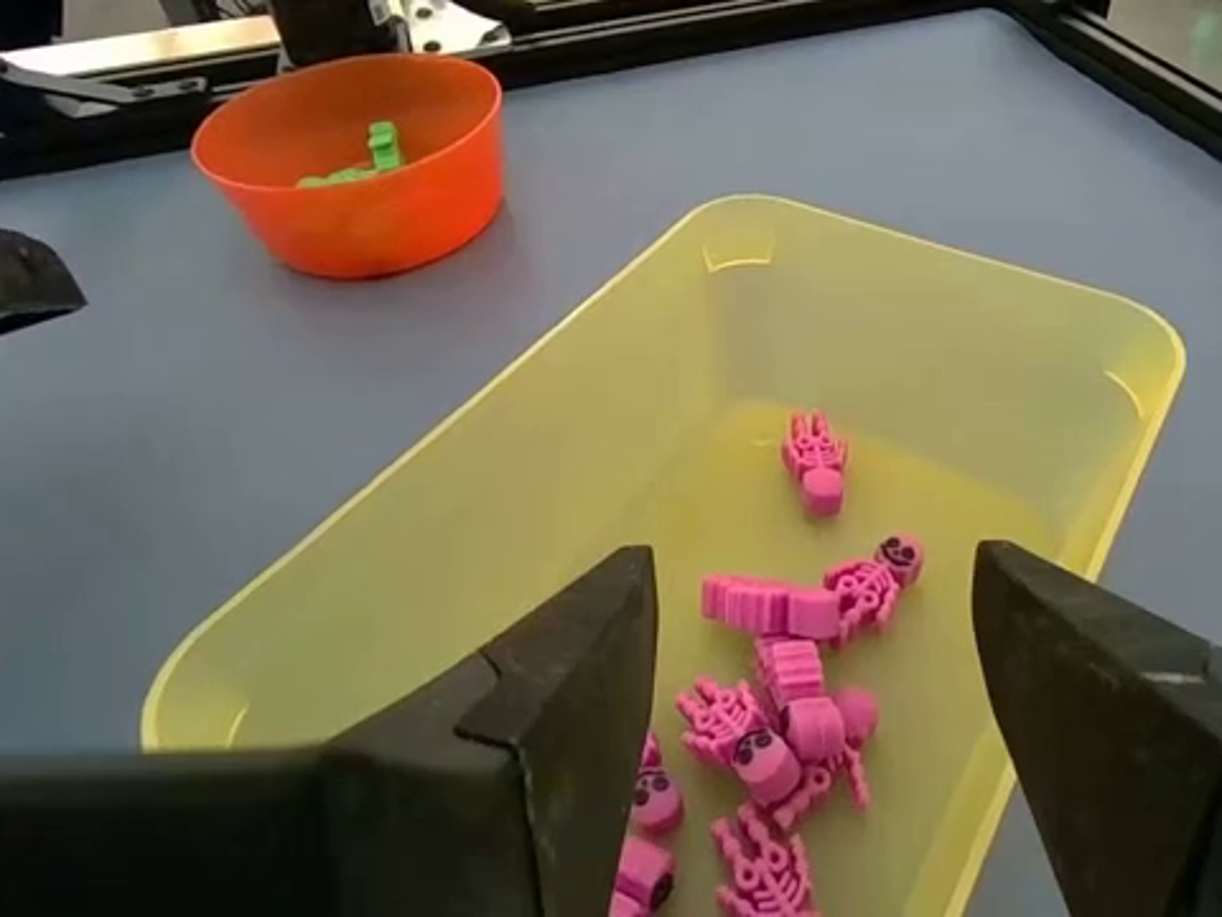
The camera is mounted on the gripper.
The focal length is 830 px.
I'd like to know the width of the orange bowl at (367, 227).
4.4 in.
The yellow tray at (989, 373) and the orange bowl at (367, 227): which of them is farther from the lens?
The orange bowl.
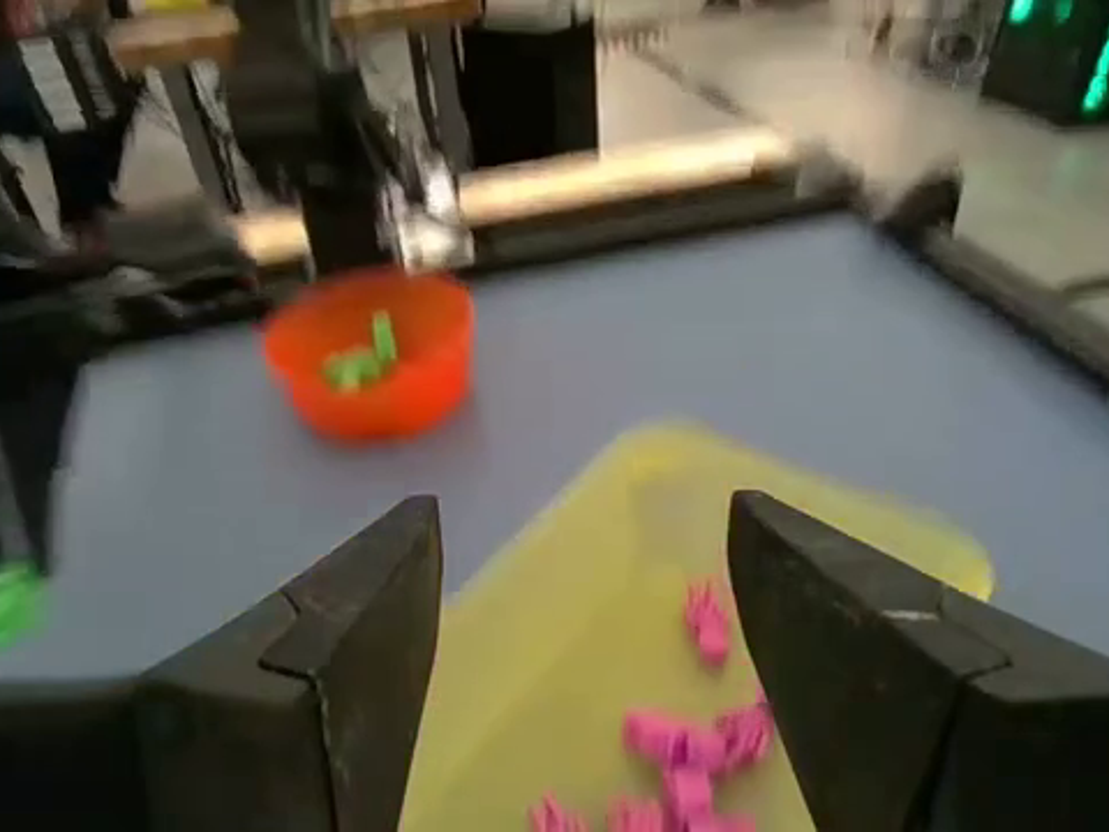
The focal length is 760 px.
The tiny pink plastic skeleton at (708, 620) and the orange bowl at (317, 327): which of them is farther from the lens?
The orange bowl.
